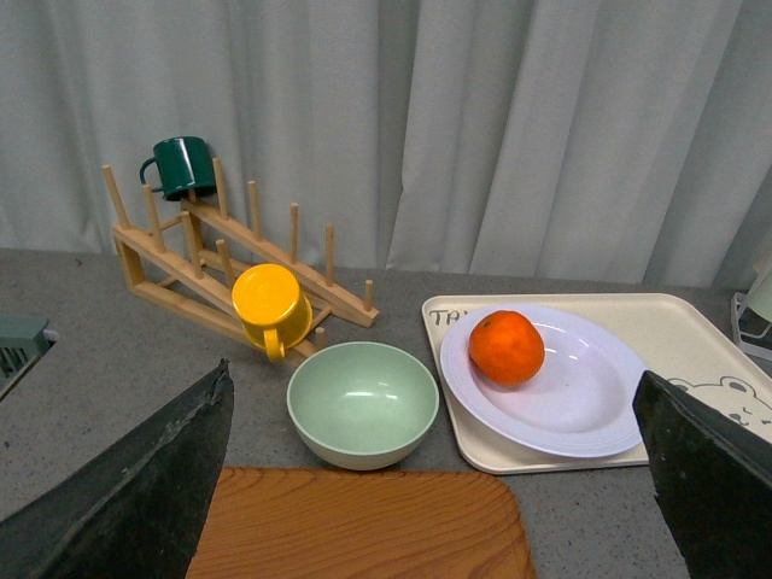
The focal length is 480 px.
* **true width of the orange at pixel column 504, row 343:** 77 mm
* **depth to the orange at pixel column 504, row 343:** 481 mm
